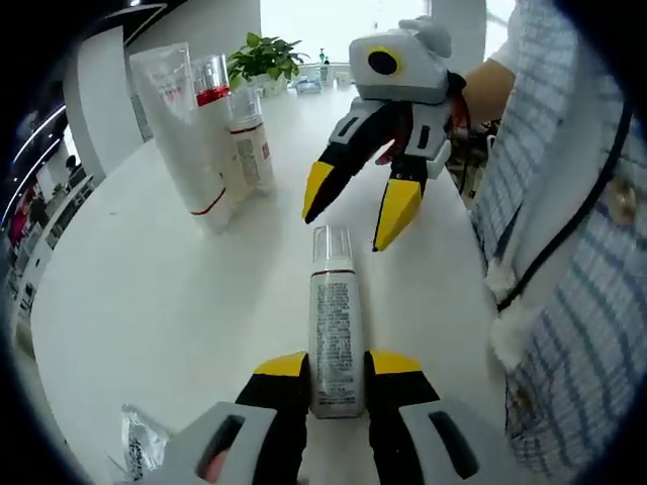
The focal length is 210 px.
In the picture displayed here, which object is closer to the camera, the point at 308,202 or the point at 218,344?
the point at 218,344

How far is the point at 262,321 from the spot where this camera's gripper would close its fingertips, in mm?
46

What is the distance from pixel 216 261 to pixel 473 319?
8.33 inches

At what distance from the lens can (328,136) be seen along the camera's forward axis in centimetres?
32.5

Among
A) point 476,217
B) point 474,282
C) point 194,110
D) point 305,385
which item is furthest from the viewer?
point 476,217

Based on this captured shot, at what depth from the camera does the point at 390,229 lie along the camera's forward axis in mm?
126

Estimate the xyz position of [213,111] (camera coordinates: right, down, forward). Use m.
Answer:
(-0.095, -0.114, 0.121)

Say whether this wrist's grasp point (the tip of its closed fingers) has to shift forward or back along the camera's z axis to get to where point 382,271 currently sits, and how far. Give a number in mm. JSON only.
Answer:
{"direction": "forward", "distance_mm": 32}

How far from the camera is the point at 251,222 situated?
0.192m

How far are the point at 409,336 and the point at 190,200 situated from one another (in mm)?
201

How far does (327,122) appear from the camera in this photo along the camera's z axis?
1.257 feet

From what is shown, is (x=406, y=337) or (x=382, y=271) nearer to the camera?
(x=406, y=337)

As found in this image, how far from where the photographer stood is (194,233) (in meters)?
0.188

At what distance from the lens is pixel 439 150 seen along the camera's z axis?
0.123 meters

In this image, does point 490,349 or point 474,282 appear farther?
point 474,282

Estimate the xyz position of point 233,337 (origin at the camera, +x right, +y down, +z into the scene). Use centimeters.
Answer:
(-6.7, 5.6, 12.5)

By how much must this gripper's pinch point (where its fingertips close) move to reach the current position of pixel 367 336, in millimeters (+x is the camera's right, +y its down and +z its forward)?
(24, 1, 2)

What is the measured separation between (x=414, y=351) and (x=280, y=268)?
113mm

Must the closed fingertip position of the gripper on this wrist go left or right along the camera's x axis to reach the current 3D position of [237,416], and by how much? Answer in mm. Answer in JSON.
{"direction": "left", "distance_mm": 29}

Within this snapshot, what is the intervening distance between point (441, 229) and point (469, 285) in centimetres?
6.2

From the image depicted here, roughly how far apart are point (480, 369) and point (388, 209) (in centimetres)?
12.7

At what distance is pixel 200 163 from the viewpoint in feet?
0.442

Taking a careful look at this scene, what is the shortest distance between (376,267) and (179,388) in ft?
0.572

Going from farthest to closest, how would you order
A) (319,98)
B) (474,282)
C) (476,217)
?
(319,98)
(476,217)
(474,282)

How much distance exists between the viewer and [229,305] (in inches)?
5.51

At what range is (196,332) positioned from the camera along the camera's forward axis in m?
0.125

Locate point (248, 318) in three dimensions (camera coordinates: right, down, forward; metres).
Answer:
(-0.058, 0.044, 0.134)
